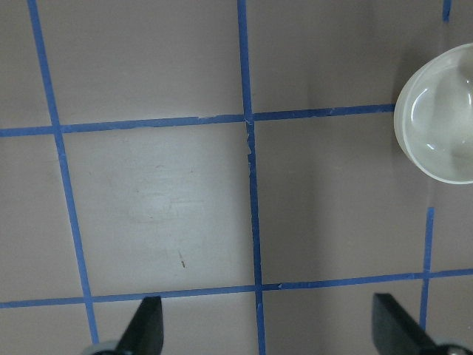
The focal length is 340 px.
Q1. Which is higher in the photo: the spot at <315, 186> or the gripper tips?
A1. the spot at <315, 186>

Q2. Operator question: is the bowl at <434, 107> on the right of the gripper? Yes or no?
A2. yes

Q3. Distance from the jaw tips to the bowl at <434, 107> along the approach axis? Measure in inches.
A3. 11.3 inches

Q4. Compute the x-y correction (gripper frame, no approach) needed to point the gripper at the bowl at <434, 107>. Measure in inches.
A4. right 9.1 inches and up 4.6 inches

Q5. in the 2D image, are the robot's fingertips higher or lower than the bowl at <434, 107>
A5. lower

